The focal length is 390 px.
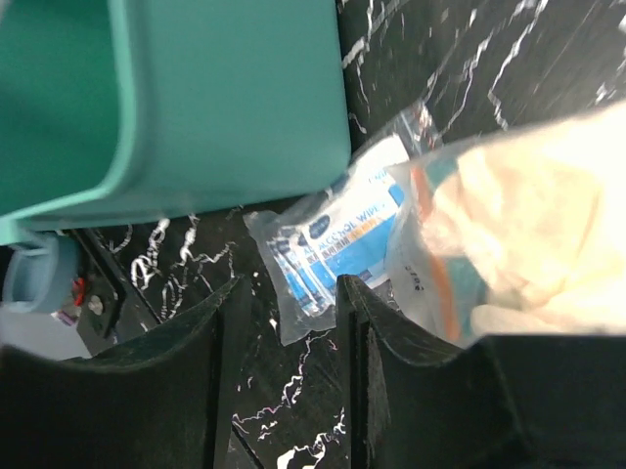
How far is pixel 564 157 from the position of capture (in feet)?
0.442

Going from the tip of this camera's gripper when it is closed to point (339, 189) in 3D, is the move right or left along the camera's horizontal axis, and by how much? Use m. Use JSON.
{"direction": "right", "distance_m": 0.022}

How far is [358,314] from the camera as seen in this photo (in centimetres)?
9.9

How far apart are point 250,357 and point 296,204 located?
12.0cm

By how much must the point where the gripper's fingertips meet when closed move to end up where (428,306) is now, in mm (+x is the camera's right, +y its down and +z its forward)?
(61, 14, 26)

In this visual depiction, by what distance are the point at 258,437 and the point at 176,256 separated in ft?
0.490

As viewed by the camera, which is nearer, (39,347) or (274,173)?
(274,173)

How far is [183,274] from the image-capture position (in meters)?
0.303

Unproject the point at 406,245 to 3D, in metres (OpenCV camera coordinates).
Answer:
(0.043, 0.004, 0.180)

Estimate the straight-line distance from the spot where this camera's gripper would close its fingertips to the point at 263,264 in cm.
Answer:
10.5

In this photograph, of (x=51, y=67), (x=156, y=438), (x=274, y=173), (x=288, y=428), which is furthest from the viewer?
(x=288, y=428)

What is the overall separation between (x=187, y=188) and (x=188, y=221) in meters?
0.169

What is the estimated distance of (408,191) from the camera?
6.92 inches

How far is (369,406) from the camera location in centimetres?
8.0

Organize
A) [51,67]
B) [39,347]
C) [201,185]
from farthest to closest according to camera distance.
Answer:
[39,347]
[51,67]
[201,185]

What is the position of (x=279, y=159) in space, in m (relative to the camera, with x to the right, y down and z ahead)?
(-0.014, -0.032, 0.156)

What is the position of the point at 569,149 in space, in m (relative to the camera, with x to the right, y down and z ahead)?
(0.090, -0.031, 0.134)

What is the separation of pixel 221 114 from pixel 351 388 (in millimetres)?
93

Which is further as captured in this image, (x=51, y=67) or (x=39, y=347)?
(x=39, y=347)

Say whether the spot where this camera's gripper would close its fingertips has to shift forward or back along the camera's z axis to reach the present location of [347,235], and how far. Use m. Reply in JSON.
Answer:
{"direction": "forward", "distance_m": 0.050}

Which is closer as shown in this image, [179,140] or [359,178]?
[179,140]

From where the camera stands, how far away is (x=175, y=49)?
0.358ft

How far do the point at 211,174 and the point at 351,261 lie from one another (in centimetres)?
9.3

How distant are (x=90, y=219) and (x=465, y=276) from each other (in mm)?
169

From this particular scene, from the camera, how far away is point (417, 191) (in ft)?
0.563

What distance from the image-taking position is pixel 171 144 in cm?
11.0

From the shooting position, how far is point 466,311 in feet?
0.533
